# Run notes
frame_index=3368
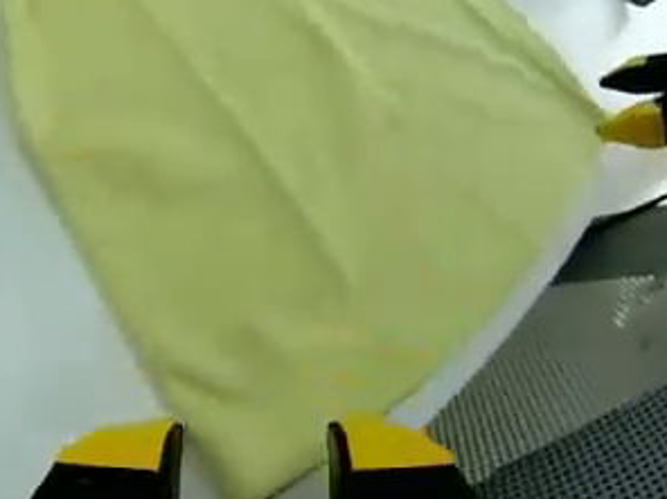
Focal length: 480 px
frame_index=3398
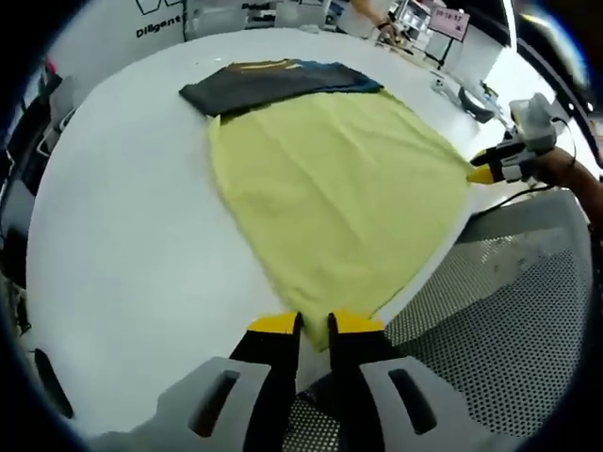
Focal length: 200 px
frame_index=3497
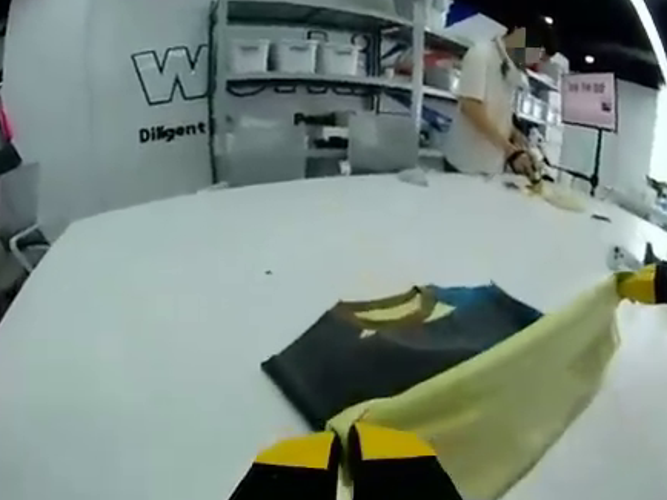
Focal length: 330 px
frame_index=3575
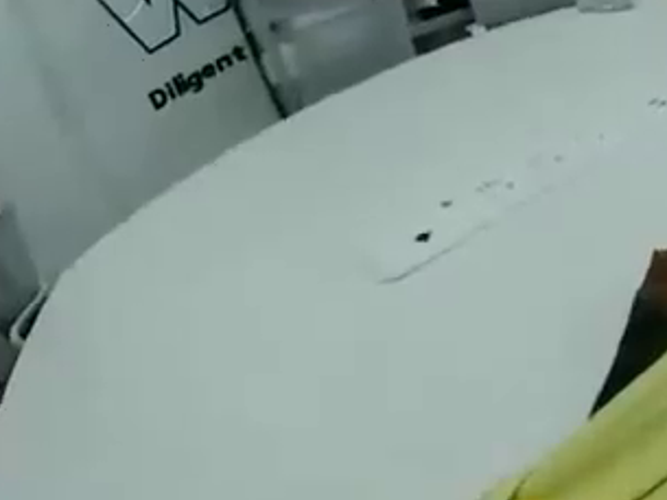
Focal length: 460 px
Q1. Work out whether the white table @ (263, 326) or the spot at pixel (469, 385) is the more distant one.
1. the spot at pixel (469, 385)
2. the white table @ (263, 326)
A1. 2.

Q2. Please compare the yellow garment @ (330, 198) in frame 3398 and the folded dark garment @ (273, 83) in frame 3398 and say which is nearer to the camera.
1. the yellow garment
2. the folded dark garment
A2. 1.

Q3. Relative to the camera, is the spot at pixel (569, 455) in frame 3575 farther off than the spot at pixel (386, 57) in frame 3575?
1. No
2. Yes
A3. 1.

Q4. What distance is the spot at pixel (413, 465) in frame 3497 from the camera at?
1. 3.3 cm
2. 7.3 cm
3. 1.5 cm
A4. 2.

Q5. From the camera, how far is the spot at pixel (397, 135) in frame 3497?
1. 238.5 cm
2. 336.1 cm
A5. 1.

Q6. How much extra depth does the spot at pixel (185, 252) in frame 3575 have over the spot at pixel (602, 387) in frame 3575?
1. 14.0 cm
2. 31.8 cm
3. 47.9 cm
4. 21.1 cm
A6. 2.

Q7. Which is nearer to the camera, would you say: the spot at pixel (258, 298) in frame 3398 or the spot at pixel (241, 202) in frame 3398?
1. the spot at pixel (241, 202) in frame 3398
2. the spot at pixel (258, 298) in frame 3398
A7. 2.

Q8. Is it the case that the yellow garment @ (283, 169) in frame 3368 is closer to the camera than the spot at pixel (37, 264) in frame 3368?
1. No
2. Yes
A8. 1.

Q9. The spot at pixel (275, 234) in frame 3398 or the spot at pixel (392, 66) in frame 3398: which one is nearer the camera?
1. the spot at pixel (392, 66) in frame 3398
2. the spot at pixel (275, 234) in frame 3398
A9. 2.

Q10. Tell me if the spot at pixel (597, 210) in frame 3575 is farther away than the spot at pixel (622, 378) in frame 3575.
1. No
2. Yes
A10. 2.

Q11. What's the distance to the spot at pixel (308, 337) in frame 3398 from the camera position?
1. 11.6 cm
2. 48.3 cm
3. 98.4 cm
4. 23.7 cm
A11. 1.

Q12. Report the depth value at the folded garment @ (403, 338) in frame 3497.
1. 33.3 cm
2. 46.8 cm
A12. 1.

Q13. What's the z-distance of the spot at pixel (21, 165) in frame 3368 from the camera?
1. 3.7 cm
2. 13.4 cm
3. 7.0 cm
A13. 2.

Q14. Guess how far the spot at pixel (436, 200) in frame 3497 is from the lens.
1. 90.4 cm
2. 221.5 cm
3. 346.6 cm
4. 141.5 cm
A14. 1.

